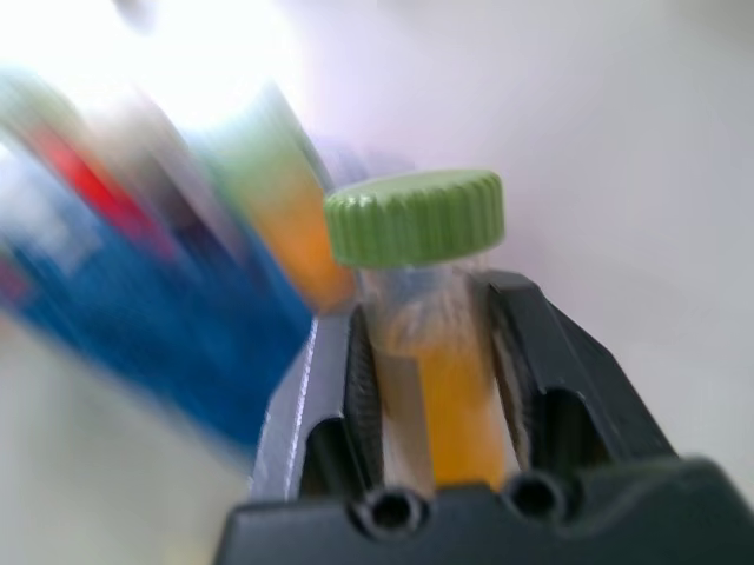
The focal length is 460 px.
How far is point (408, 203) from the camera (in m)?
0.071
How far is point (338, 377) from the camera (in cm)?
6.9
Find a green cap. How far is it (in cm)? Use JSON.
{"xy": [422, 218], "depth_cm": 7.2}
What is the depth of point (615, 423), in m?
0.063
